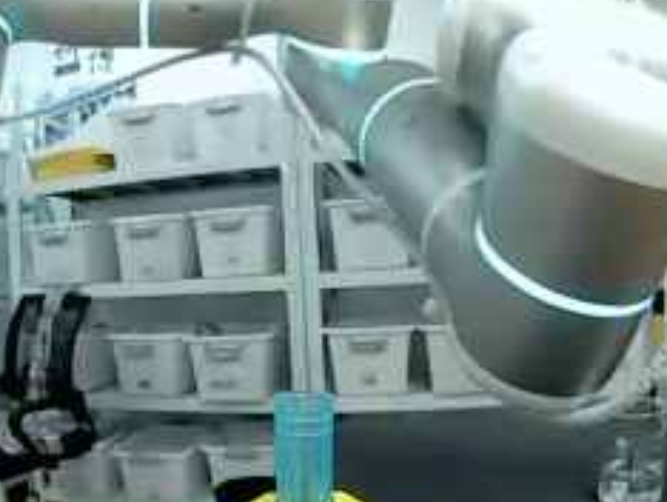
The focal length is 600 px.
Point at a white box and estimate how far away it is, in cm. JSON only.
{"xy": [235, 241], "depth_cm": 204.8}
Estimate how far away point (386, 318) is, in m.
2.311
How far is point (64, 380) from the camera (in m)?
1.830
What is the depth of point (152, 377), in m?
2.091
